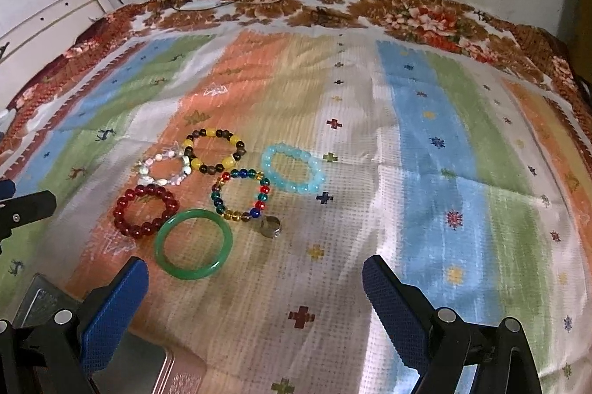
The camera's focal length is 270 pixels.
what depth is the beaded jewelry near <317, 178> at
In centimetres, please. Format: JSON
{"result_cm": 27.3}
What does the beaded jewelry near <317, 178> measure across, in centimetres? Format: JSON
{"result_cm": 7.3}
